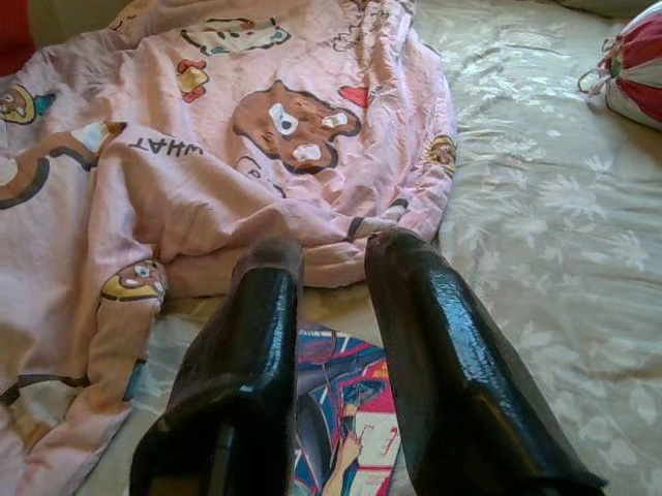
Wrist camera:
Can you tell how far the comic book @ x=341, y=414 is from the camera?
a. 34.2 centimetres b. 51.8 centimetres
a. 34.2 centimetres

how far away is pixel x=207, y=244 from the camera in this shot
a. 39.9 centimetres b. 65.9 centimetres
a. 39.9 centimetres

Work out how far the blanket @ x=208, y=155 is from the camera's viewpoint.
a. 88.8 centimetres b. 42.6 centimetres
b. 42.6 centimetres

